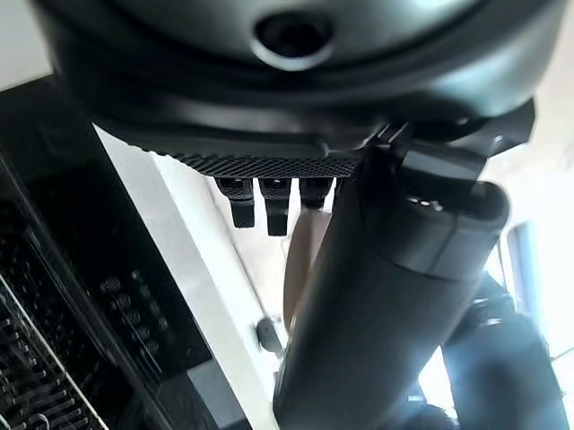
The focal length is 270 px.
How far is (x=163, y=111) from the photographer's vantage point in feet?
0.166

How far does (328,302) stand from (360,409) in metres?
0.035

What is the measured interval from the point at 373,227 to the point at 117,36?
2.25 inches

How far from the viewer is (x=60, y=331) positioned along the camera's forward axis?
363 mm

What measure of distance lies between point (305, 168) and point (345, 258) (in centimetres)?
3.0

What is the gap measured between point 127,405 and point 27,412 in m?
0.136

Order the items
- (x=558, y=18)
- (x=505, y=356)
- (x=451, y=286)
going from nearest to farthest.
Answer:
(x=558, y=18) < (x=451, y=286) < (x=505, y=356)

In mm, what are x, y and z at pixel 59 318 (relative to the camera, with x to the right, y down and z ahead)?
(-318, 124, 357)

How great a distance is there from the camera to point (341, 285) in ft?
0.231

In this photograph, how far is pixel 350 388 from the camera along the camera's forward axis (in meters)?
0.076

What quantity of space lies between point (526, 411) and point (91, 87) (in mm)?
329

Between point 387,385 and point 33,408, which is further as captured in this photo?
point 33,408

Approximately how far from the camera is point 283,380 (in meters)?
0.105

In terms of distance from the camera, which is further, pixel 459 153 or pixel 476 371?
pixel 476 371

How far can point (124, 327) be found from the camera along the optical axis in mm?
363

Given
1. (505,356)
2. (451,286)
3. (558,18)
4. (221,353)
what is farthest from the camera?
(221,353)

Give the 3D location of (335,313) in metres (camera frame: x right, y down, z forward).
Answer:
(0.010, 0.024, 0.072)

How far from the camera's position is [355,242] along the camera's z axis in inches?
2.59

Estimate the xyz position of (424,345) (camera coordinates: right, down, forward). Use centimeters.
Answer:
(3.1, 3.0, 6.8)

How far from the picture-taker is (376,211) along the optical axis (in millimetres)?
60

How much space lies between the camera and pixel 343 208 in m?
0.071

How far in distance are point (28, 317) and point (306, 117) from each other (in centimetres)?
49.2

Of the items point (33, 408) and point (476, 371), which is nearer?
point (476, 371)
